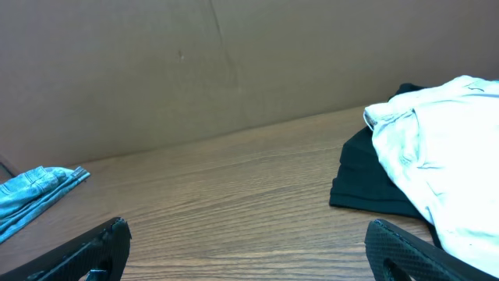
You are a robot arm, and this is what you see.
Left or right: which way must the jaws travel to line up with the black garment @ <364, 190>? Format: JSON
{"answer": "right"}
Tell me whether the jaws would still fall short of the black garment @ <364, 190> once pushed 40 cm along their axis. Format: JSON
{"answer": false}
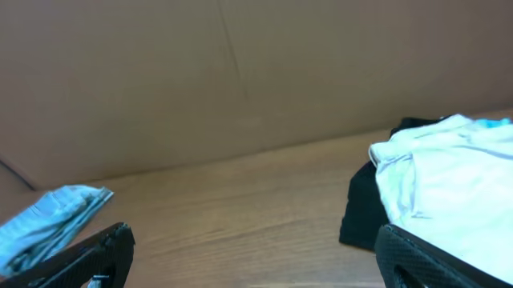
Left or right: which way must the jaws travel to line up with the black garment @ <365, 218>? Format: JSON
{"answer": "right"}
Tell me whether the jaws would still fall short of the black garment @ <365, 218> once pushed 60 cm along their axis. Format: JSON
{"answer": false}
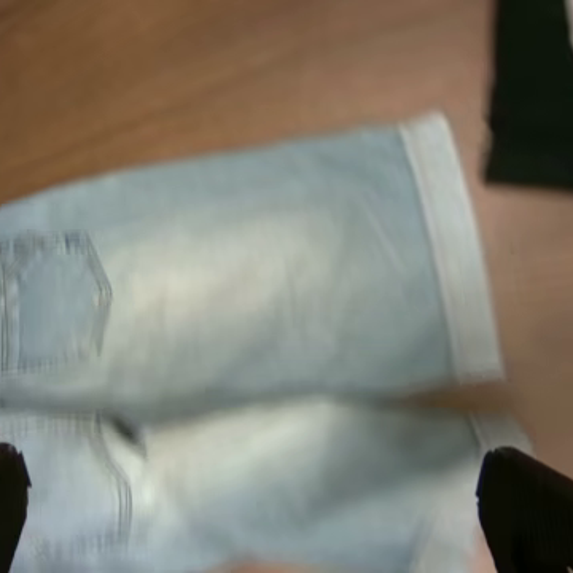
Left or right: which way must the jaws travel to line up with the denim @ <183, 317>? Format: JSON
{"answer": "left"}
Tell me whether the jaws would still fall short of the denim @ <183, 317> once pushed 14 cm along their axis. Format: JSON
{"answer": true}
